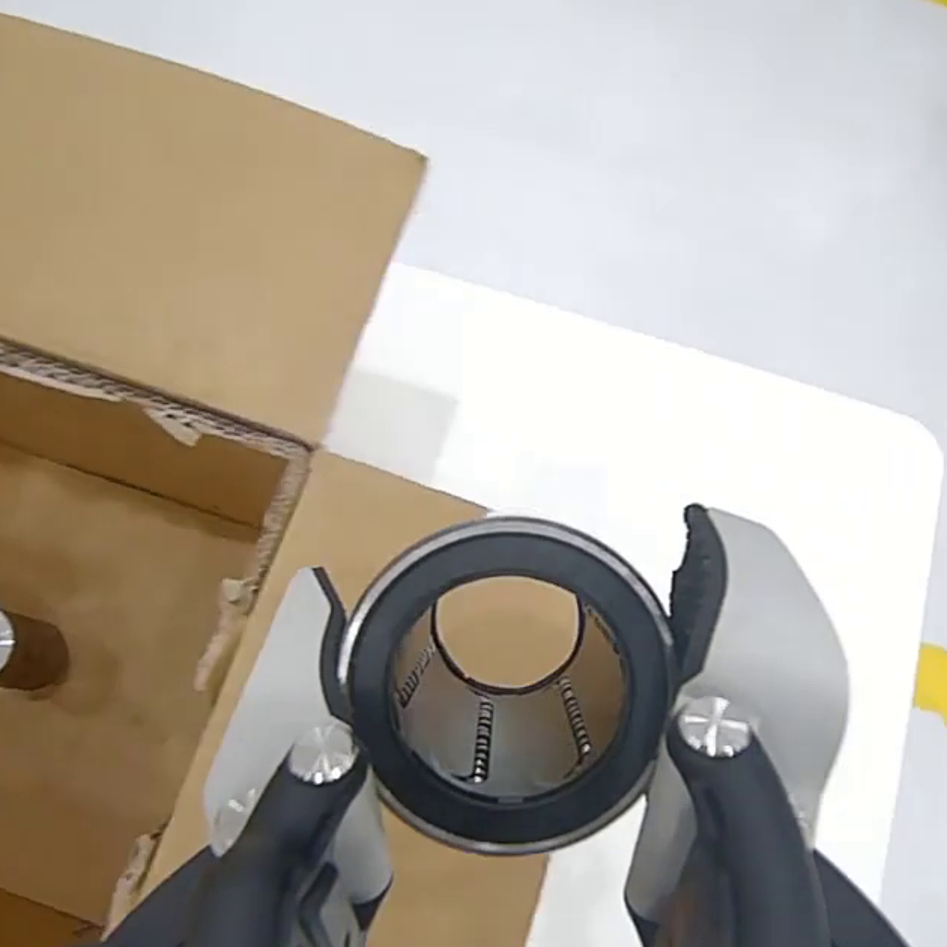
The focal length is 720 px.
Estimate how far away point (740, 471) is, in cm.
44.2
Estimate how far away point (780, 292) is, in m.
1.222
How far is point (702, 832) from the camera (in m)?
0.078
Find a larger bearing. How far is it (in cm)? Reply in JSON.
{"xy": [495, 768], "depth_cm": 11.0}
